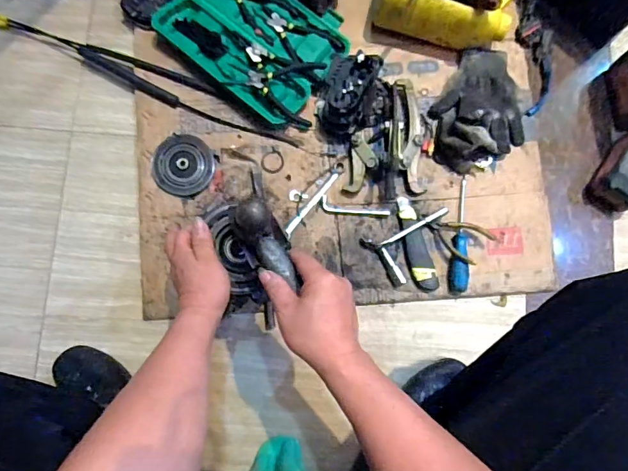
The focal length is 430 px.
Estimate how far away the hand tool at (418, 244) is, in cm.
71.3
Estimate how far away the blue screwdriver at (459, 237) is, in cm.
71.2
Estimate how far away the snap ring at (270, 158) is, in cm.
74.5
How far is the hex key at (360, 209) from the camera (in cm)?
73.5
